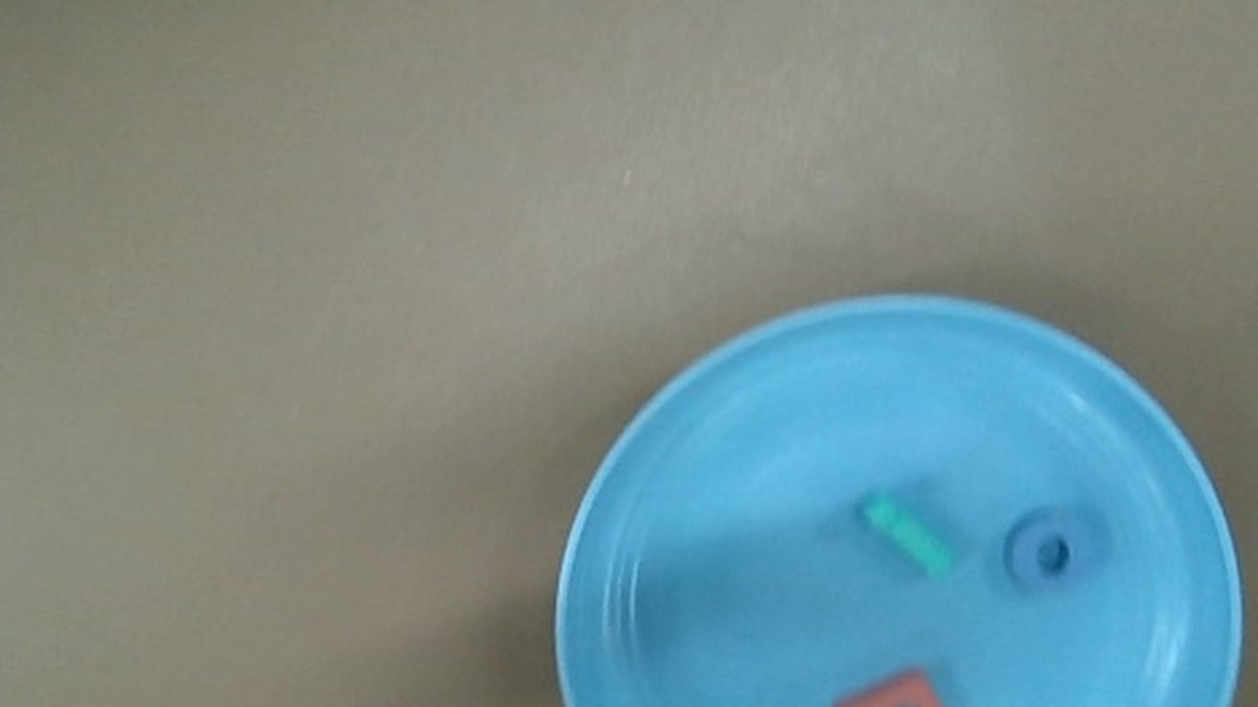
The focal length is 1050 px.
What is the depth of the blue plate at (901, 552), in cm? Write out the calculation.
Real size ≈ 19.6 cm
Edges: (569, 706), (1226, 531)
Size in the image = √((1226 − 569)² + (706 − 531)²) = 680 px
Depth = focal length × real size ÷ size in the image = 1050 × 19.6 ÷ 680 = 30.3 cm
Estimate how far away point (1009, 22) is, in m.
0.298
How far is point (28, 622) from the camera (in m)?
0.339
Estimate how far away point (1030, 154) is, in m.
0.303
